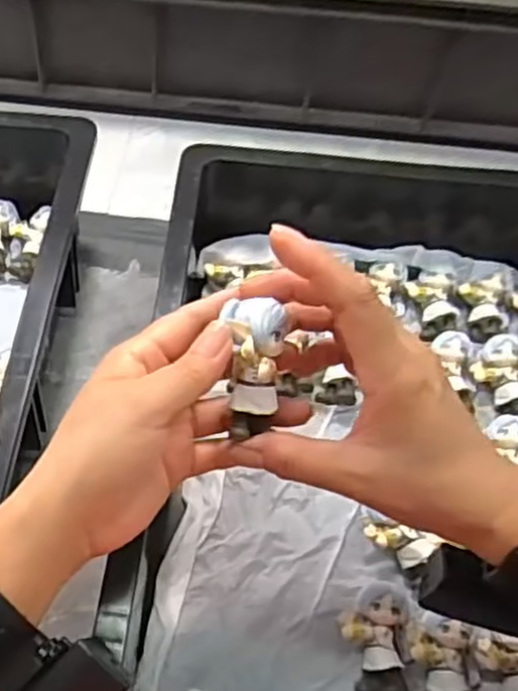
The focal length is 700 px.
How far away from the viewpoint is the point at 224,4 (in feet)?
1.98

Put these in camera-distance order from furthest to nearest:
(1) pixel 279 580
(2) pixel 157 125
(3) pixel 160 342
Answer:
1. (2) pixel 157 125
2. (1) pixel 279 580
3. (3) pixel 160 342

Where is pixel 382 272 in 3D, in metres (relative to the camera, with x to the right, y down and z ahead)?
(0.082, -0.045, 0.539)

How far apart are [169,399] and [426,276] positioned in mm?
307

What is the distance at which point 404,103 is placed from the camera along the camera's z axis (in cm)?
64.2

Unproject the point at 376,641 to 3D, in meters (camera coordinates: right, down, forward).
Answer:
(0.063, 0.162, 0.375)

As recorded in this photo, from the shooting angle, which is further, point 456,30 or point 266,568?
point 456,30

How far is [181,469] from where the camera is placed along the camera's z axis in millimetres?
322

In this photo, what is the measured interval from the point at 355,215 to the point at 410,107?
4.70 inches

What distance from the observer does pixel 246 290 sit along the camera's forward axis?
327 millimetres

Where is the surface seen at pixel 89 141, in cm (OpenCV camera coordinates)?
(-11.6, -13.0, 49.1)

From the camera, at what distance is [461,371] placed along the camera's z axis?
49.6 cm

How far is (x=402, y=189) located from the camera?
0.57 metres

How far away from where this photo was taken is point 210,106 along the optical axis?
0.65 meters

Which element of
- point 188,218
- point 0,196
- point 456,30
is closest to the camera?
point 188,218

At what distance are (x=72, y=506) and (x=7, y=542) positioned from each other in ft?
0.09

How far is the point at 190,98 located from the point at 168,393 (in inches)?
16.98

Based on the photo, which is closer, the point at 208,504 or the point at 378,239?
the point at 208,504

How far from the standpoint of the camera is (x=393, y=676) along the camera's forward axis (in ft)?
1.22

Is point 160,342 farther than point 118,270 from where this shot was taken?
No

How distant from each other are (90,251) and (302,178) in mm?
168

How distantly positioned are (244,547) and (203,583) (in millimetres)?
35

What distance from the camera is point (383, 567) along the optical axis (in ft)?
1.39
